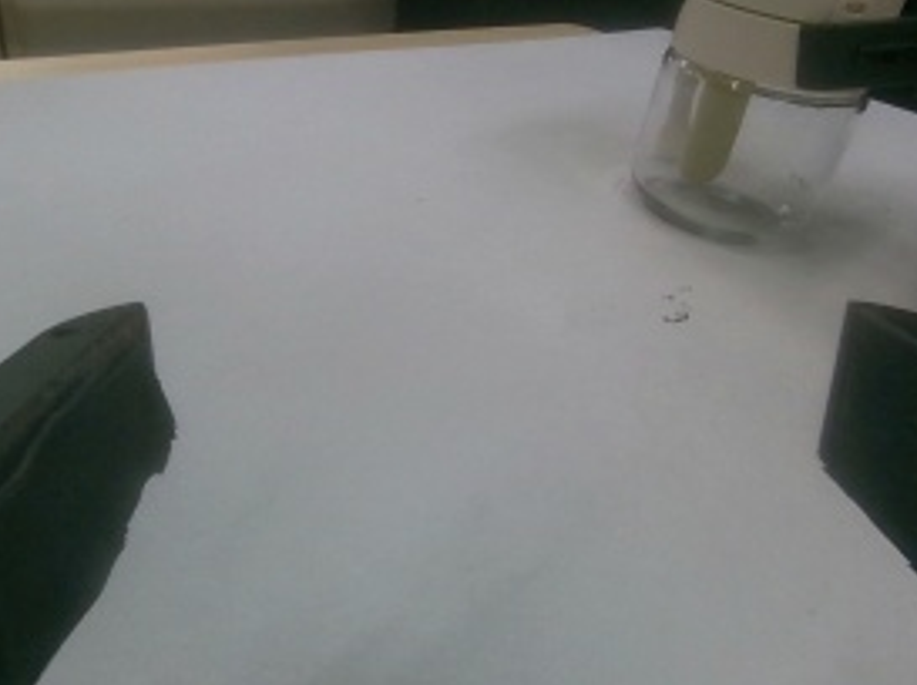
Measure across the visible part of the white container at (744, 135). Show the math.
Physical span ~ 7.8 cm
Edge pixels: (675, 36), (860, 106)
Span in pixels = sqrt((860 - 675)**2 + (106 - 36)**2) = 198 px
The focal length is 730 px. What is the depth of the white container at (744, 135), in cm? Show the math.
Depth = focal length * physical span / span in pixels = 730 * 7.8 / 198 = 28.8 cm
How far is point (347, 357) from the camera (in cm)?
22.0
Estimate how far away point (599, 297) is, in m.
0.268
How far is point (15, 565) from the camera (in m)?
0.060
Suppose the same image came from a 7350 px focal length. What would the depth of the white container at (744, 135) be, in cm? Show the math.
Depth = focal length * physical span / span in pixels = 7350 * 7.8 / 198 = 289.5 cm
